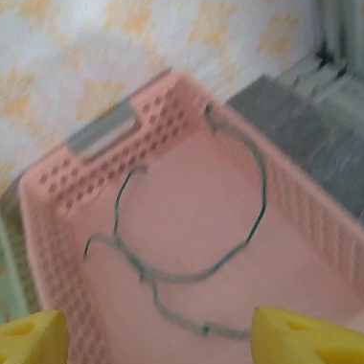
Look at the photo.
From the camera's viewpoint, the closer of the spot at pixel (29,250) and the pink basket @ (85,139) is the spot at pixel (29,250).
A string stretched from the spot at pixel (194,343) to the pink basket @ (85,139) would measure 23 centimeters.
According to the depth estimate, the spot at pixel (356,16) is 43 centimeters from the camera.
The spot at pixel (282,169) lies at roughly 28 centimeters from the camera.
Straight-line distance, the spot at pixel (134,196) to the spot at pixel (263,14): 25 centimeters.
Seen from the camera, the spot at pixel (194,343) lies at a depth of 30 centimeters.
